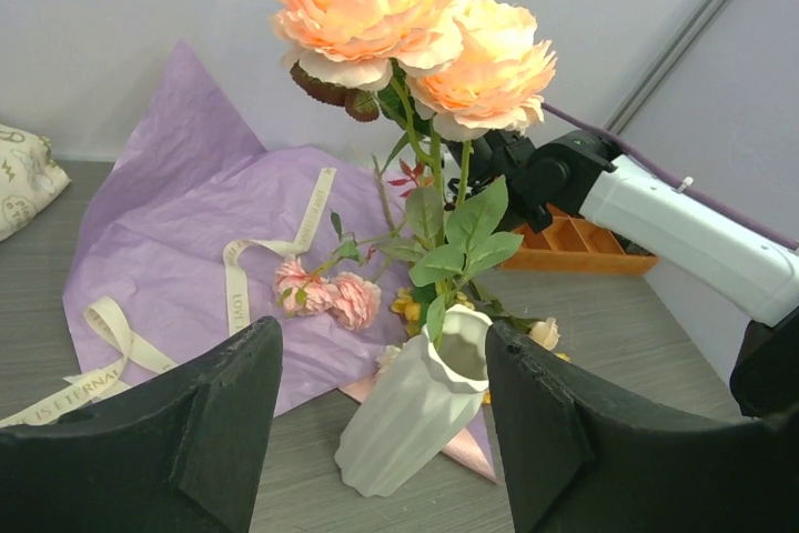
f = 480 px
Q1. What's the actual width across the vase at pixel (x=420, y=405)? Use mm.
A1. Roughly 73 mm.

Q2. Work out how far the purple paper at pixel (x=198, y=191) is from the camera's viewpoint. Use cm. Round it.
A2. Roughly 66 cm.

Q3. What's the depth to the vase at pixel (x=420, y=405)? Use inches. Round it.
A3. Roughly 14 in.

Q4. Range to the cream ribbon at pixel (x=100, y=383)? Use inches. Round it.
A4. Roughly 18 in.

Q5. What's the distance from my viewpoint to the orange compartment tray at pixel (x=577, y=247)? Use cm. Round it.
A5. Roughly 84 cm.

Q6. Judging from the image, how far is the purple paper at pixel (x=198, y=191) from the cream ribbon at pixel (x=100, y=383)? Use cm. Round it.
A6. Roughly 29 cm.

